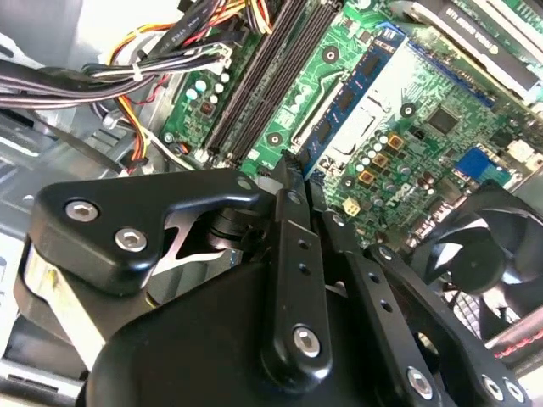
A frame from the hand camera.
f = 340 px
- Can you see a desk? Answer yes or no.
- No
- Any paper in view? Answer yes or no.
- No
- I want to know how far the fan is from the camera. Reply in plain English. Don't guess: give skip if it isn't shown.
- The camera sees the fan at a depth of 0.213 meters.
